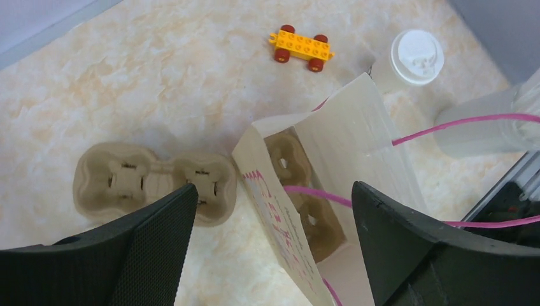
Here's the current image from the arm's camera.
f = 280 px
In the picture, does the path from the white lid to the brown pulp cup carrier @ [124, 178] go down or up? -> down
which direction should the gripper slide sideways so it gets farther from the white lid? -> left
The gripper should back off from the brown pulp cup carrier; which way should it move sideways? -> right
